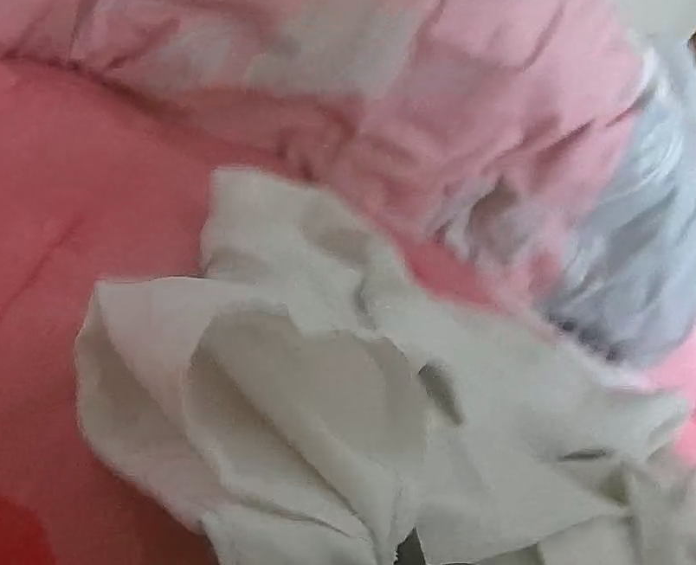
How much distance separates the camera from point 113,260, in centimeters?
24.1 cm

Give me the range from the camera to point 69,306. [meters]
0.204 m

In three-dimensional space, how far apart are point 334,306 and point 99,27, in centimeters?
26.1 cm

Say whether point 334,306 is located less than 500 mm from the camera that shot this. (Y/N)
Y

